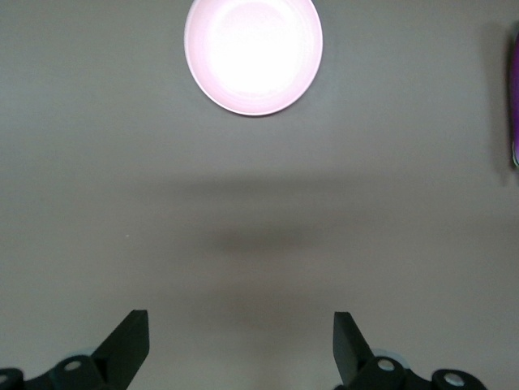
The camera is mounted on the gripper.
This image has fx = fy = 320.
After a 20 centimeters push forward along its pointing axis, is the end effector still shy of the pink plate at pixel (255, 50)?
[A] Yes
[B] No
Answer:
A
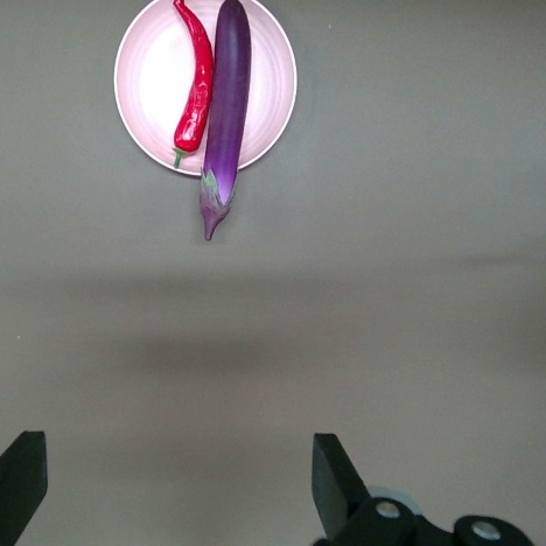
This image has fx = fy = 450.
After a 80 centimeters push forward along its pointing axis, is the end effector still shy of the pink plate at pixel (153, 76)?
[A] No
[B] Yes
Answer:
A
